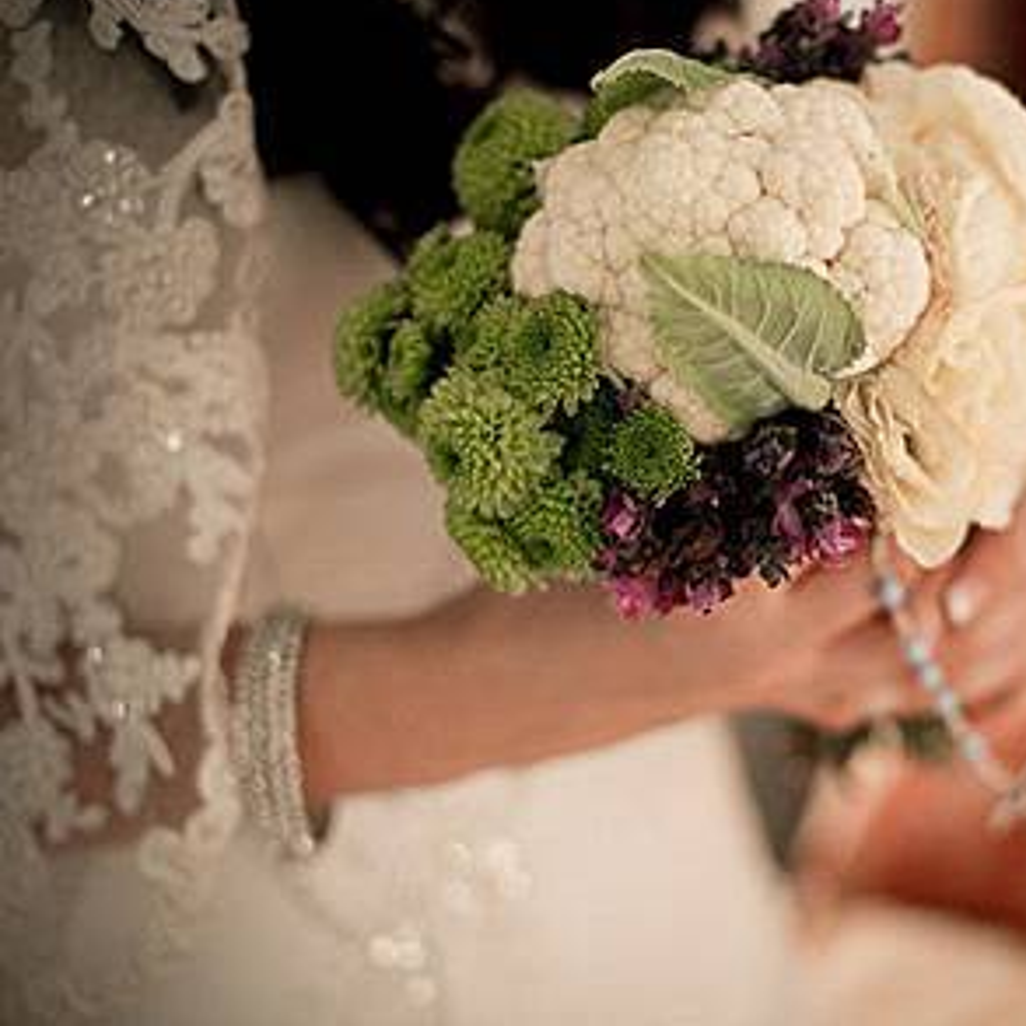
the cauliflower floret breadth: 10.3 centimetres
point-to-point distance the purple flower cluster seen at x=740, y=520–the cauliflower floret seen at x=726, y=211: 8.5 centimetres
